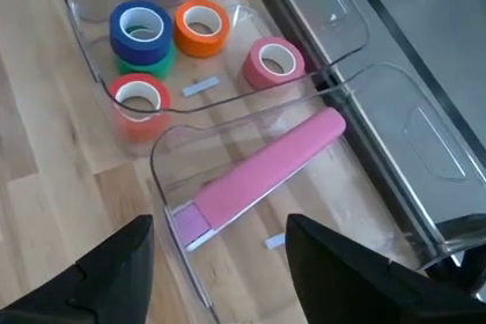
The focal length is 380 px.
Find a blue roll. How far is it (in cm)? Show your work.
Pixel: (142, 49)
Edge pixels: (140, 0), (140, 65)
Size in the image = 65 - 0 = 65 px
Actual size: about 6.5 cm
Distance from the camera = focal length * actual size / size in the image = 380 * 6.5 / 65 = 38.0 cm
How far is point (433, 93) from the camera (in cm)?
162.7
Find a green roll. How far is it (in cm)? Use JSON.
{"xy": [157, 70], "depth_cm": 38.4}
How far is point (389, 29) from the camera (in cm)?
172.9
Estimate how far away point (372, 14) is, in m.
1.751
